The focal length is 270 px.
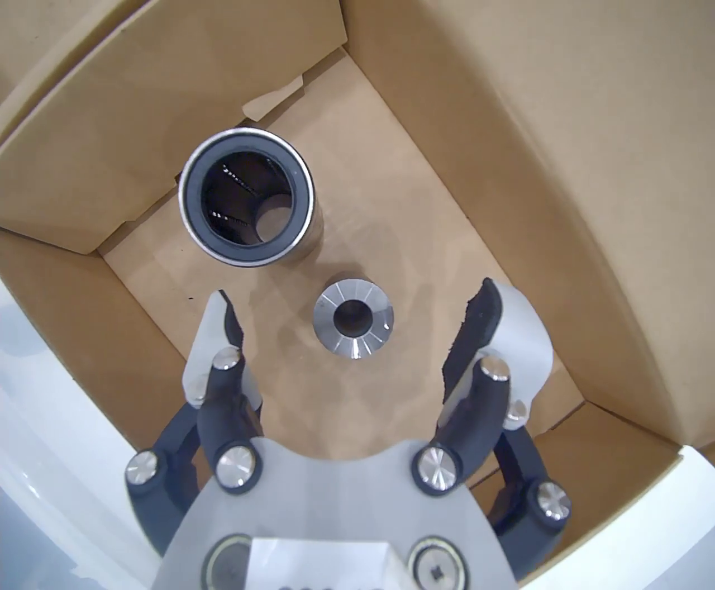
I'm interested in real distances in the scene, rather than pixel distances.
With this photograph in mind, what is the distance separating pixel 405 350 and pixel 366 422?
56mm

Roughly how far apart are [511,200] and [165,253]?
19.5cm

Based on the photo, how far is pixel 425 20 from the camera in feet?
0.31

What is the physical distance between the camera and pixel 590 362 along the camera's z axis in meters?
0.14

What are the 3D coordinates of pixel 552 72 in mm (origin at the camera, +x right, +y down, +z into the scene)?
(68, -70, 81)

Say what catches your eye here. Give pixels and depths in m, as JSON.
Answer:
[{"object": "small metal bushing", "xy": [354, 324], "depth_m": 0.122}]

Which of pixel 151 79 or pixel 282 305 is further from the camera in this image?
pixel 282 305

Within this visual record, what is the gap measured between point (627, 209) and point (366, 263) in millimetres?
119

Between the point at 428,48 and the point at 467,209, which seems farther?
the point at 467,209

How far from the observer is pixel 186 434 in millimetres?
78

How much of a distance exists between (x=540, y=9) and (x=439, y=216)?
0.320ft

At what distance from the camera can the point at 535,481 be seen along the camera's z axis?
2.58 inches

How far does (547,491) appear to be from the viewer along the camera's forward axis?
0.06 m

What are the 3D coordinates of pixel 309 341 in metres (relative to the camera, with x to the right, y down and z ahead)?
(-0.026, 0.037, 0.170)

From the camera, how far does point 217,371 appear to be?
0.08m

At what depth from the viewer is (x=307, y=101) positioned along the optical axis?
0.15 metres

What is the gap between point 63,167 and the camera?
0.11 m
